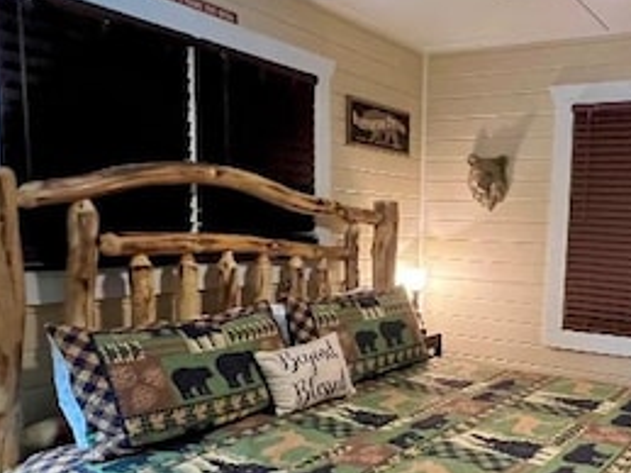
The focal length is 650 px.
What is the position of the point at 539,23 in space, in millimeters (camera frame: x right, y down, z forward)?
(1218, -1142, 3395)

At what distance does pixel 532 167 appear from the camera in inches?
148

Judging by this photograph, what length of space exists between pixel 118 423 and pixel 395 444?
0.83 m

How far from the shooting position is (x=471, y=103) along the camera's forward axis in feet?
13.2

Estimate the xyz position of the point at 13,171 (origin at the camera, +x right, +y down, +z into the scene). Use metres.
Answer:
(-0.89, -0.18, 2.42)

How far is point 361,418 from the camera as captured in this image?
2.34 metres

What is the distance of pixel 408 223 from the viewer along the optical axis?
418 cm

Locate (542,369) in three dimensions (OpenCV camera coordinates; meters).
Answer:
(1.39, 0.82, 3.71)

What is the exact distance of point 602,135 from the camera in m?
3.49

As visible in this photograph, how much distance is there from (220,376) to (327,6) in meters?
2.06

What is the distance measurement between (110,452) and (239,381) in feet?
1.51

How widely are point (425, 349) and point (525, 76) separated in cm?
179

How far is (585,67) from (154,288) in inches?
102

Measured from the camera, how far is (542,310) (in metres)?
3.73

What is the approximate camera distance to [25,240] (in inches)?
101

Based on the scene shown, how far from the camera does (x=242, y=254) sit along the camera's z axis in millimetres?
3116

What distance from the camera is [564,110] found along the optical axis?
3.64m

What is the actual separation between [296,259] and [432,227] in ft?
4.32
